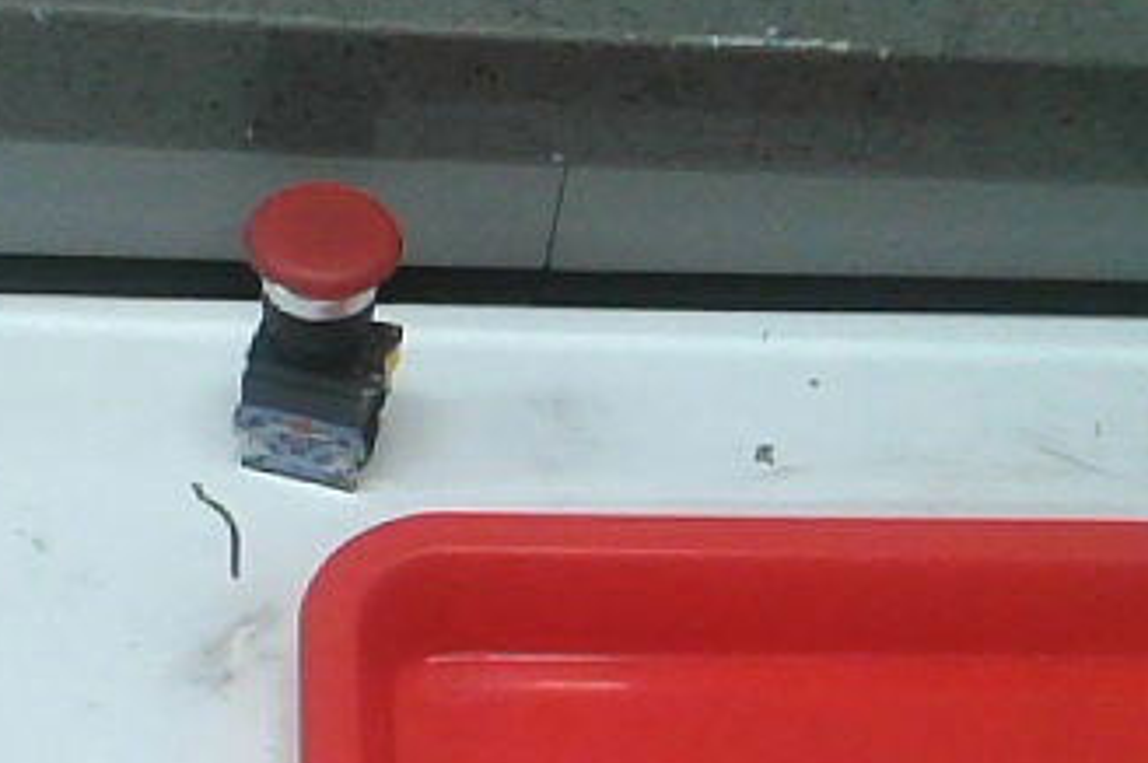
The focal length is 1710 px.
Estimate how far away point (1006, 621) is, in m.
0.437
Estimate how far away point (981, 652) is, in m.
0.441
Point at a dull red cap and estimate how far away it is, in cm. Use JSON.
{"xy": [320, 236], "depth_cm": 41.6}
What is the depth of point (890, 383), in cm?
51.0
